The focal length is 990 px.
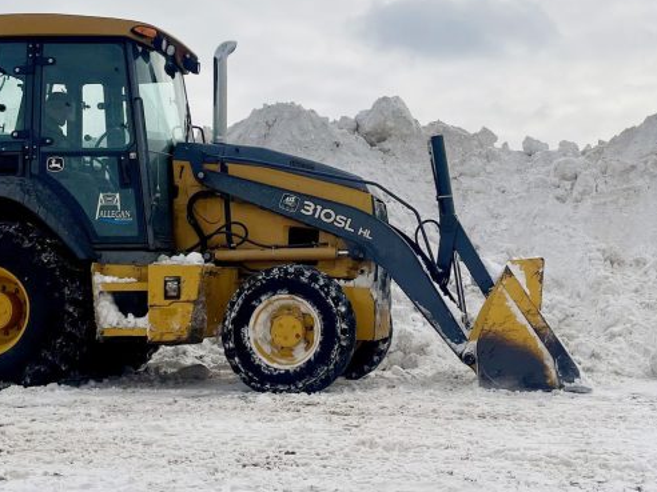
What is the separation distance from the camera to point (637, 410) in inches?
250

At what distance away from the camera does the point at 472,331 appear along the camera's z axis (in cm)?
732

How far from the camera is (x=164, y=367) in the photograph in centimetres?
906

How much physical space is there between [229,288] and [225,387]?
30.2 inches

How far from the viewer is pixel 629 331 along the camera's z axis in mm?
9859

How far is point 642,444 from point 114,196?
443 cm

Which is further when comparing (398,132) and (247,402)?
(398,132)

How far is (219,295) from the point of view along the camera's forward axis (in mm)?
7819

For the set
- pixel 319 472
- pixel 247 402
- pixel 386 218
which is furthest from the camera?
pixel 386 218

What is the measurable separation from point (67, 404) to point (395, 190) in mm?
9072

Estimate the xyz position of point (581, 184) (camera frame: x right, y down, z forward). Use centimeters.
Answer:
(374, -90, 1438)

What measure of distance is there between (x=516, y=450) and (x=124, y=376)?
4.72 m

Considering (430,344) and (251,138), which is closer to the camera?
(430,344)

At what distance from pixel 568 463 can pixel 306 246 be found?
383cm

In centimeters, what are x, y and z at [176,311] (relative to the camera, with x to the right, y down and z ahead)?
(-111, 48, 742)

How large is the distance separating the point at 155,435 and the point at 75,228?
2.80 metres

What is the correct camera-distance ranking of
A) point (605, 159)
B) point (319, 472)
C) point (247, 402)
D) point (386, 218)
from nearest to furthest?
1. point (319, 472)
2. point (247, 402)
3. point (386, 218)
4. point (605, 159)

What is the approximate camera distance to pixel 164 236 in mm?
7883

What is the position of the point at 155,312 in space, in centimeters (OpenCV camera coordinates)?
(-127, 49, 742)

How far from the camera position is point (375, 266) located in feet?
25.8

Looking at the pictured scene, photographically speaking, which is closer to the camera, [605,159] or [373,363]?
[373,363]

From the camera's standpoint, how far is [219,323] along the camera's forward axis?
25.8 ft

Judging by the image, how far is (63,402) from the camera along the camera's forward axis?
267 inches
